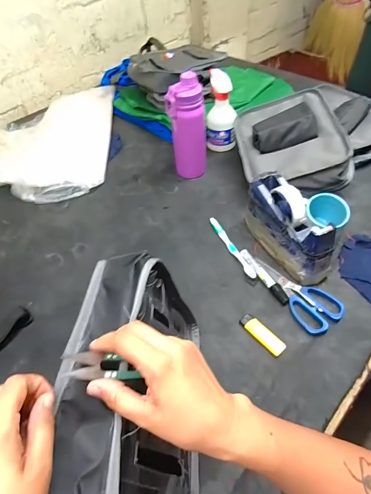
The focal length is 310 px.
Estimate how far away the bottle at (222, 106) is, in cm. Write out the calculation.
Edges: (222, 69), (218, 152)
Physical size across the view ≈ 21.5 cm
Apparent size = √((222 - 218)² + (152 - 69)²) = 83 px
Distance from the camera = focal length · physical size / apparent size = 310 · 21.5 / 83 = 80.3 cm
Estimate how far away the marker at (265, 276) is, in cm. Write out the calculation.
Edges: (241, 250), (287, 303)
Physical size across the view ≈ 13.2 cm
Apparent size = √((287 - 241)² + (303 - 250)²) = 70 px
Distance from the camera = focal length · physical size / apparent size = 310 · 13.2 / 70 = 58.5 cm
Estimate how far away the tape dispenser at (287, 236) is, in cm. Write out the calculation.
Edges: (249, 187), (330, 270)
Physical size across the view ≈ 22.0 cm
Apparent size = √((330 - 249)² + (270 - 187)²) = 116 px
Distance from the camera = focal length · physical size / apparent size = 310 · 22.0 / 116 = 58.8 cm
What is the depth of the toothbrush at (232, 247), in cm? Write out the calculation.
Edges: (209, 218), (254, 279)
Physical size across the view ≈ 15.4 cm
Apparent size = √((254 - 209)² + (279 - 218)²) = 76 px
Distance from the camera = focal length · physical size / apparent size = 310 · 15.4 / 76 = 62.8 cm
